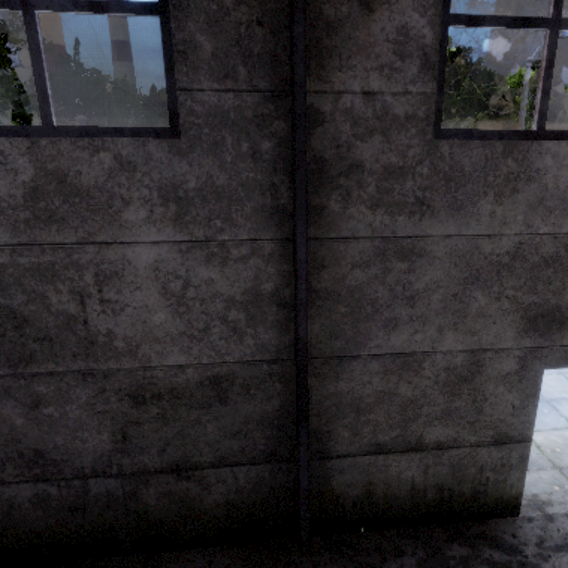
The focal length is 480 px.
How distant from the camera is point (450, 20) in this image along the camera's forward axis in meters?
4.42

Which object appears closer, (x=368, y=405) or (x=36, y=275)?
(x=36, y=275)

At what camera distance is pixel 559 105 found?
3729 cm

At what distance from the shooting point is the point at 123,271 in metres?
4.88

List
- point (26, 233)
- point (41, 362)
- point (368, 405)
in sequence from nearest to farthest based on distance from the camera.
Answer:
point (26, 233), point (41, 362), point (368, 405)

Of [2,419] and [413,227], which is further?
[2,419]

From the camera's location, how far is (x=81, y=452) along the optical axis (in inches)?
214

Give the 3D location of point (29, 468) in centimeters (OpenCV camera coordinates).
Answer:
(-278, 205, 545)

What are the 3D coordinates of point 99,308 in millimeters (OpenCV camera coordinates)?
(-1828, 262, 4974)

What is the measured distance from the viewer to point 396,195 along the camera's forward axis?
479 centimetres

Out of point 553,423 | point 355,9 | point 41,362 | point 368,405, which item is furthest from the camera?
point 553,423

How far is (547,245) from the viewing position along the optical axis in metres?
5.02

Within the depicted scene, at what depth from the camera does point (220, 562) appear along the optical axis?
5674mm

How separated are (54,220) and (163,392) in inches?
80.1

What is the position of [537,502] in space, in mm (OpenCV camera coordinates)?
(3562, 3079, 6292)

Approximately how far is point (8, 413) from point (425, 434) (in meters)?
4.64

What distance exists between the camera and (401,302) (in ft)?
16.8

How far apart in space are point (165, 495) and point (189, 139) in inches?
157

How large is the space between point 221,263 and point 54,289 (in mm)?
1637

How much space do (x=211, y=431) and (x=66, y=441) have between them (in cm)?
155

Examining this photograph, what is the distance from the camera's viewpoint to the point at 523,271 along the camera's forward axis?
5083 mm

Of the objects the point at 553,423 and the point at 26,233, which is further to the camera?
the point at 553,423

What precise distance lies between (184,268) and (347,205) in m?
1.75
